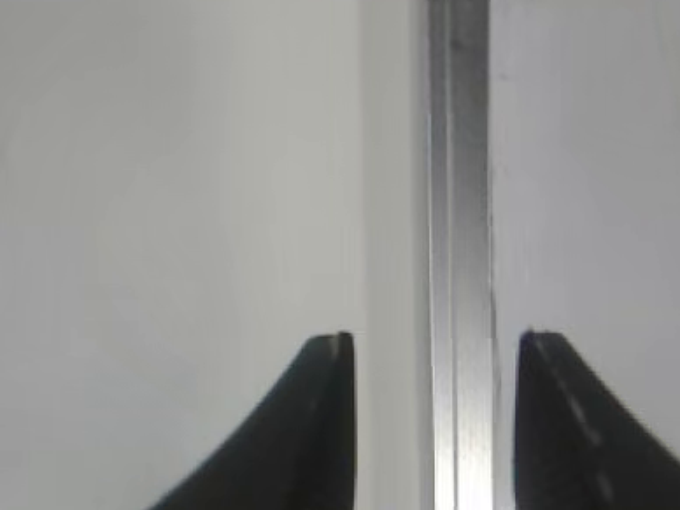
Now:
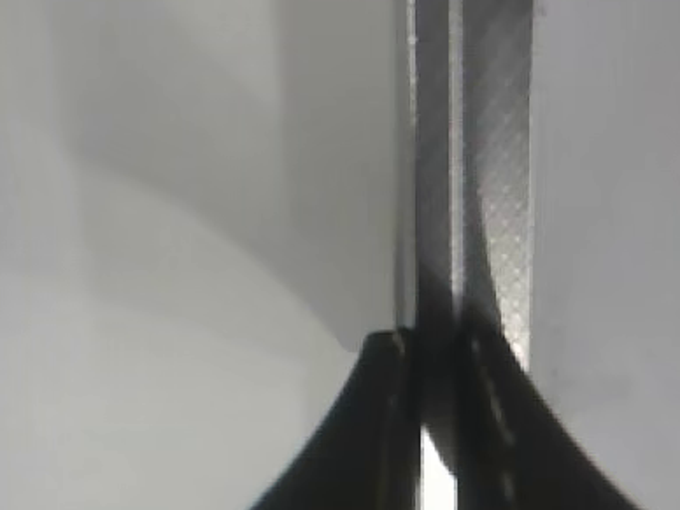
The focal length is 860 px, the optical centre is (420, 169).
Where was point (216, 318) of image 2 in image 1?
[305, 3]
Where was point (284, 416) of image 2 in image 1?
[342, 78]
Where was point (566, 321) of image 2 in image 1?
[521, 23]
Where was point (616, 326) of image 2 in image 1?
[552, 30]
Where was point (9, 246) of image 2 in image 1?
out of view
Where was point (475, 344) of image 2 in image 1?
on the gripper
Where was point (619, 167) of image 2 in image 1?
out of view
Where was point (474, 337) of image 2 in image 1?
on the gripper
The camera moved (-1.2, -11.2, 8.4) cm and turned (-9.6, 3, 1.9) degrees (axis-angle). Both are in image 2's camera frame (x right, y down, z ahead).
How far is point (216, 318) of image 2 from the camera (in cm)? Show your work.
In image 1: (305, 3)
Lens distortion: small
Corrected for the turn = (305, 3) rotated by (9.6, -3, -1.9) degrees = (244, -150)
Parallax in y = -150 − 318 = -468 px
Pixels from centre = -150 − 169 = -319 px
Depth = (focal length × move down − pixels from centre × move ahead) ÷ parallax = (860 × (-11.2) − (-319) × 8.4) ÷ (-468) = (-9632 − (-2679.6)) ÷ (-468) = -6952.4 ÷ (-468) = 14.9 cm
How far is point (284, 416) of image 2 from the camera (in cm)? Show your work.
In image 1: (342, 78)
Lens distortion: small
Corrected for the turn = (342, 78) rotated by (9.6, -3, -1.9) degrees = (287, -69)
Parallax in y = -69 − 416 = -485 px
Pixels from centre = -69 − 169 = -238 px
Depth = (focal length × move down − pixels from centre × move ahead) ÷ parallax = (860 × (-11.2) − (-238) × 8.4) ÷ (-485) = (-9632 − (-1999.2)) ÷ (-485) = -7632.8 ÷ (-485) = 15.7 cm
